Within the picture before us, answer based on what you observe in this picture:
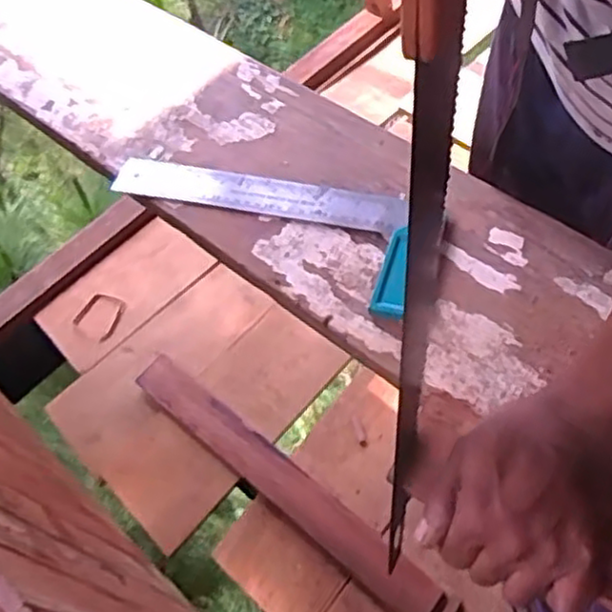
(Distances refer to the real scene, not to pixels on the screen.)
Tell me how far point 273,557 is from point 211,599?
1.468 m

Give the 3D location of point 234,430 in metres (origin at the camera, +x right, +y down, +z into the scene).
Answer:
(-0.109, 0.196, 1.215)

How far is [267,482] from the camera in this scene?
1177mm

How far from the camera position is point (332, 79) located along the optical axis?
62.46 inches

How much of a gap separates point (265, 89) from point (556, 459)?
18.01 inches

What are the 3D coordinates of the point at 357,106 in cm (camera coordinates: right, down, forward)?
(11.6, -45.3, 154.1)

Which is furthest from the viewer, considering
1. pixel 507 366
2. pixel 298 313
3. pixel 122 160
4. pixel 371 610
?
pixel 371 610

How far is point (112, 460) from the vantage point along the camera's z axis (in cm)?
123.8

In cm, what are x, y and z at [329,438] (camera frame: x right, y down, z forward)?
(4.4, 21.0, 119.6)

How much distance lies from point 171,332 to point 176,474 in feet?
0.863

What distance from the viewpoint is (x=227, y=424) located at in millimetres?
1223

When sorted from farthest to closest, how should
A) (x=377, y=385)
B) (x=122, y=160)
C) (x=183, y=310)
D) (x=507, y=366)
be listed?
1. (x=183, y=310)
2. (x=377, y=385)
3. (x=122, y=160)
4. (x=507, y=366)

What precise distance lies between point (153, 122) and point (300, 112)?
0.143 m

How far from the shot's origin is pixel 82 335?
138.9 centimetres

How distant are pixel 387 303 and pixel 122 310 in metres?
0.956

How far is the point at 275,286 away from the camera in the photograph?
576 millimetres

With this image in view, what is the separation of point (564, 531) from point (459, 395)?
4.82 inches

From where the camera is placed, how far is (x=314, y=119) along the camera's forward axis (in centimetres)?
65.7

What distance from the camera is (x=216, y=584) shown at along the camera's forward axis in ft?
8.076

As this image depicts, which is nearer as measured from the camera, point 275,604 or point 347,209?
point 347,209

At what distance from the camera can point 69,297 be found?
143.1 cm

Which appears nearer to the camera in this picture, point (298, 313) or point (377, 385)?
point (298, 313)

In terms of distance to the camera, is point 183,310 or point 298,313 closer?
point 298,313
